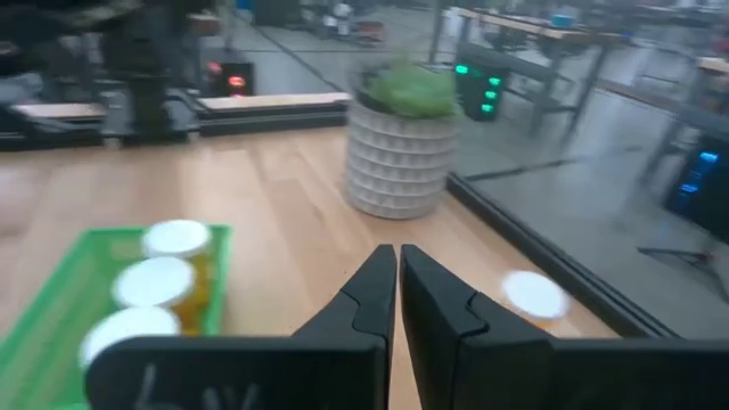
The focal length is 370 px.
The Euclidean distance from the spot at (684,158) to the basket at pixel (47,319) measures 3.2 metres.
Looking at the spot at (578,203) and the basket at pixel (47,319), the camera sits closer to the basket at pixel (47,319).
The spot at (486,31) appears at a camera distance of 3.5 metres.
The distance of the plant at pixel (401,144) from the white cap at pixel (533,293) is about 0.2 metres.
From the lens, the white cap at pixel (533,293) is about 0.3 metres away.
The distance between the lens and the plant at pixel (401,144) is 0.4 metres.
